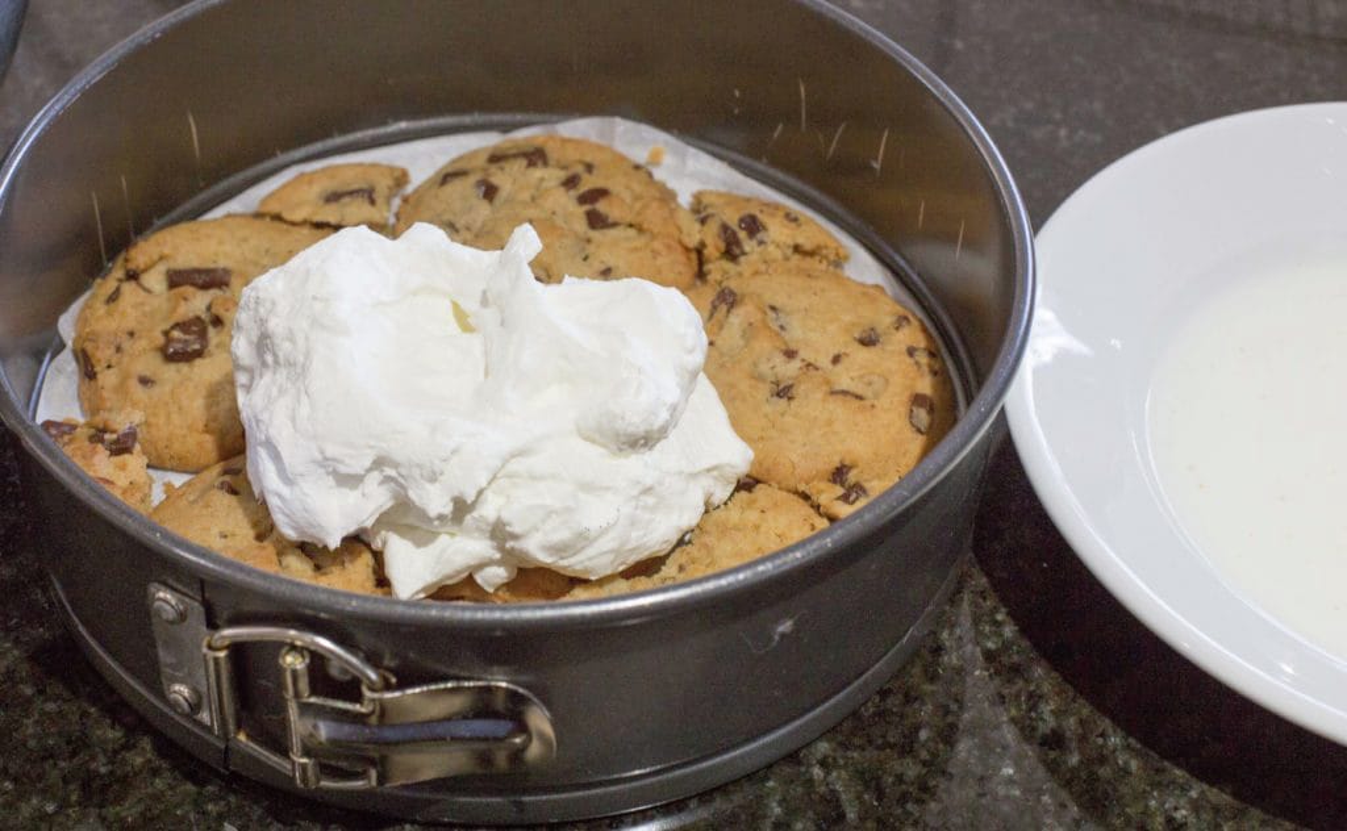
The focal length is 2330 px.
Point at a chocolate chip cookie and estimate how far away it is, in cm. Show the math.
Pixel: (687, 562)
Endpoints: (437, 600), (817, 513)
Apparent size = √((817 - 437)² + (600 - 513)²) = 390 px
True size ≈ 7.6 cm
Depth = focal length · true size / apparent size = 2330 · 7.6 / 390 = 45.4 cm
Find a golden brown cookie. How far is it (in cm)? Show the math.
Pixel: (562, 209)
Endpoints: (425, 182), (693, 238)
Apparent size = √((693 - 425)² + (238 - 182)²) = 274 px
True size ≈ 6.2 cm
Depth = focal length · true size / apparent size = 2330 · 6.2 / 274 = 52.7 cm
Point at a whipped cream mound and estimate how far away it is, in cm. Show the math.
Pixel: (474, 409)
Endpoints: (236, 366), (749, 458)
Apparent size = √((749 - 236)² + (458 - 366)²) = 521 px
True size ≈ 9.7 cm
Depth = focal length · true size / apparent size = 2330 · 9.7 / 521 = 43.4 cm
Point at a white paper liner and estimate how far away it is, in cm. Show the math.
Pixel: (441, 151)
Endpoints: (57, 326), (791, 199)
Apparent size = √((791 - 57)² + (326 - 199)²) = 745 px
True size ≈ 17.8 cm
Depth = focal length · true size / apparent size = 2330 · 17.8 / 745 = 55.7 cm
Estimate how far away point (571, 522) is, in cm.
42.8
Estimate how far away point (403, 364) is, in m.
0.44
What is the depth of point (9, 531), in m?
0.48
